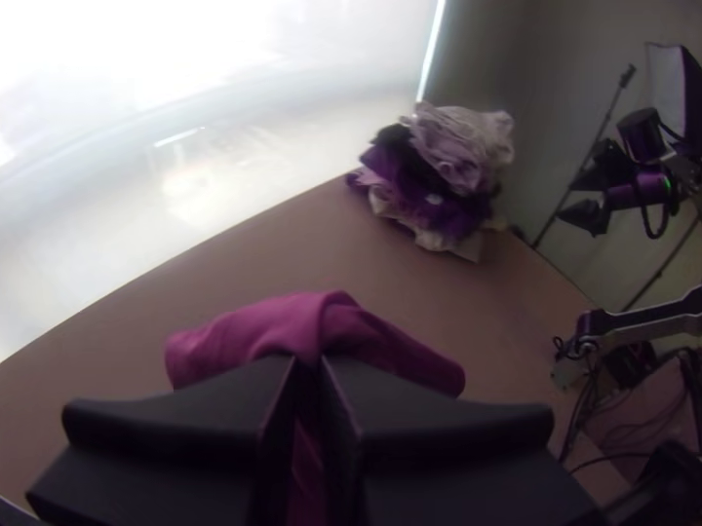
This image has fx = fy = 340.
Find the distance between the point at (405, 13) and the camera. 78.9 cm
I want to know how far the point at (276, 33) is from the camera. 56.7 cm
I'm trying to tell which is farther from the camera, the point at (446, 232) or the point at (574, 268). the point at (574, 268)
